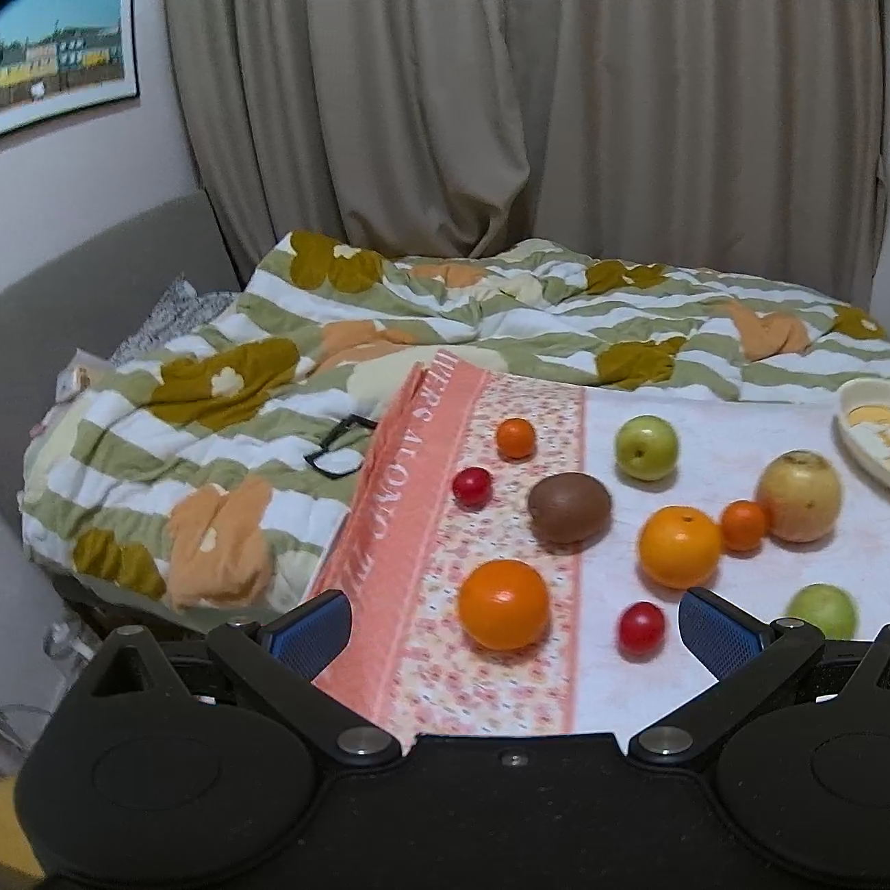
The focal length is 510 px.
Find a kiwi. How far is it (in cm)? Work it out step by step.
Position in the image: (569, 508)
Opposite edges: (531, 518), (610, 495)
Apparent size = √((610 - 531)² + (518 - 495)²) = 82 px
Real size ≈ 6.0 cm
Distance = focal length × real size / apparent size = 510 × 6.0 / 82 = 37.3 cm
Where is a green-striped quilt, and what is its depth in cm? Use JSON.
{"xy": [174, 486], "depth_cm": 72.9}
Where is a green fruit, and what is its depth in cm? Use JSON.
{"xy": [824, 606], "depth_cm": 26.1}
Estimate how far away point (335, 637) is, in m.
0.130
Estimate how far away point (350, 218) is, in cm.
134.2
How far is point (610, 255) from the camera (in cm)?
149.9
